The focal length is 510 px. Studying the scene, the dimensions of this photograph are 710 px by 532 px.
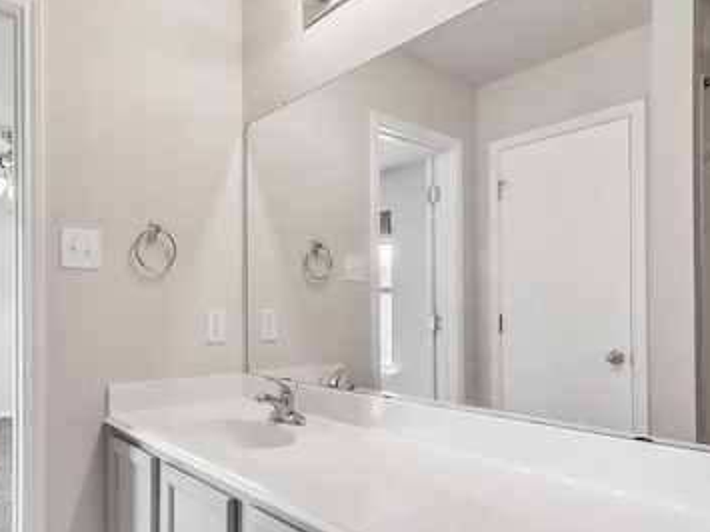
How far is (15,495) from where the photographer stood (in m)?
1.29

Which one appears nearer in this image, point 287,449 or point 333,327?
point 287,449

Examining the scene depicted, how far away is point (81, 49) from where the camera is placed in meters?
1.53

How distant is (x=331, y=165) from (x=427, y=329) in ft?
2.19

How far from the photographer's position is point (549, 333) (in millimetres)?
1214

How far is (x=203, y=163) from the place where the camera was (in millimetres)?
1823

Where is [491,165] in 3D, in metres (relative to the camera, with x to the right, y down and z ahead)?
(0.30, -0.23, 1.33)

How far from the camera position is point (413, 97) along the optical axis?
1.50 m

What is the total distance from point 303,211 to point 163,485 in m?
1.03

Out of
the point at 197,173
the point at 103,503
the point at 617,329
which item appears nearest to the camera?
the point at 617,329

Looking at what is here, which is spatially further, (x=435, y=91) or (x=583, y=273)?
(x=435, y=91)

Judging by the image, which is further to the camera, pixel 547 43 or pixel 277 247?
pixel 277 247

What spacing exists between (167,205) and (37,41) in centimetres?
60

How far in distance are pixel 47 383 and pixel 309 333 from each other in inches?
33.9

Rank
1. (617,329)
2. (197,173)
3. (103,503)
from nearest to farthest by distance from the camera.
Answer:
(617,329) → (103,503) → (197,173)

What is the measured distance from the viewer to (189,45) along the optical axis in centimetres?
184

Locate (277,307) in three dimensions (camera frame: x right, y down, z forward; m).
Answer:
(-0.30, 0.15, 1.83)

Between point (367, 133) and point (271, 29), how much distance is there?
0.63 meters

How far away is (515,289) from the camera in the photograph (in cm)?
126

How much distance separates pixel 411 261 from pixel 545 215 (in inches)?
14.5

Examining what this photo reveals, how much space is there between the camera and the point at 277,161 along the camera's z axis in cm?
189

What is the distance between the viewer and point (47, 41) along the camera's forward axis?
145 cm

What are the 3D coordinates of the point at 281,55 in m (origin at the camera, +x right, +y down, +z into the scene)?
(-0.28, -0.73, 1.86)
